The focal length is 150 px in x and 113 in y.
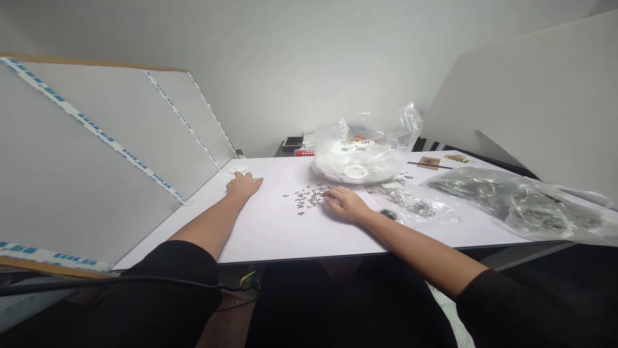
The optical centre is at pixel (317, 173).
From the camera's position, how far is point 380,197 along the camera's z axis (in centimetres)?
47.1

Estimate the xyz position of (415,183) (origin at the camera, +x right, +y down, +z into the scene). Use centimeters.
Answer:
(34.8, 4.7, 54.0)

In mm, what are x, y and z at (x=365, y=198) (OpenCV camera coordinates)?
(150, 104, 471)

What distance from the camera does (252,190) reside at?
0.51 m

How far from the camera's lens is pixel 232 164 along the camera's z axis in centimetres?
73.5

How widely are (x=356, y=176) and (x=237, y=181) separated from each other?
38.3 centimetres

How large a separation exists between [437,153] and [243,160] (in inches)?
39.17

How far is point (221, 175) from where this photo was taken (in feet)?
2.10

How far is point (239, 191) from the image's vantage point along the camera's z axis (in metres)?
0.47

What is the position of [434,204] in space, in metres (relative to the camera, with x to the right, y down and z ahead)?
(0.296, 0.103, 0.384)

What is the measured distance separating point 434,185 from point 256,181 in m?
0.61

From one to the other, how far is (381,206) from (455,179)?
0.28 m

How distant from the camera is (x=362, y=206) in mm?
358

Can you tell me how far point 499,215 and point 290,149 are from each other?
1.07m

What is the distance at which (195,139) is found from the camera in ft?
1.79

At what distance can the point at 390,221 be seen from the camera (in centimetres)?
33.1

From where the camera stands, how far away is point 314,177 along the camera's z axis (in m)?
0.58
